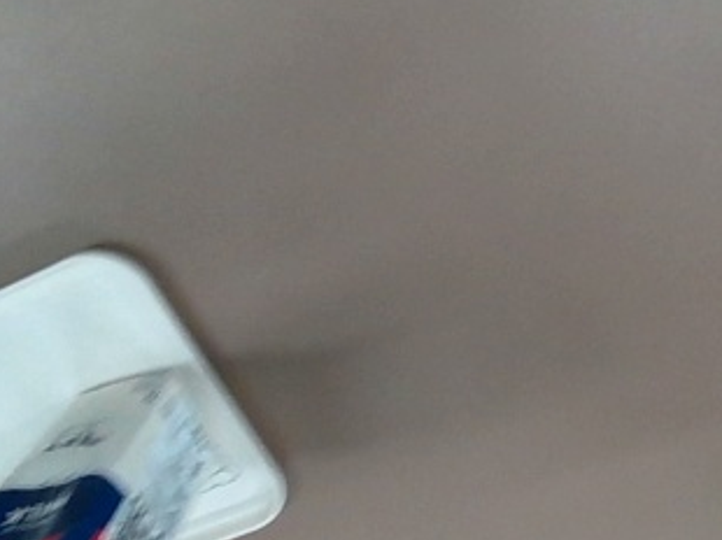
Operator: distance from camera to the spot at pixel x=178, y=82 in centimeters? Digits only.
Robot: 51.8
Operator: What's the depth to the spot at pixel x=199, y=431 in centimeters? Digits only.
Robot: 60.1
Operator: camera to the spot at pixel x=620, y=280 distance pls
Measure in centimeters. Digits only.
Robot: 53.3
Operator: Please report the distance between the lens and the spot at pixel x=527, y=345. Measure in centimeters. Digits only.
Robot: 55.8
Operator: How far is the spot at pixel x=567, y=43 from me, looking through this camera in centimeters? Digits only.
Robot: 48.4
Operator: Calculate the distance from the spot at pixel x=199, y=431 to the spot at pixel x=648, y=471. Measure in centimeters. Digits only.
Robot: 30.3
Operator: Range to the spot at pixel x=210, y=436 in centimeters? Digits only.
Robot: 60.4
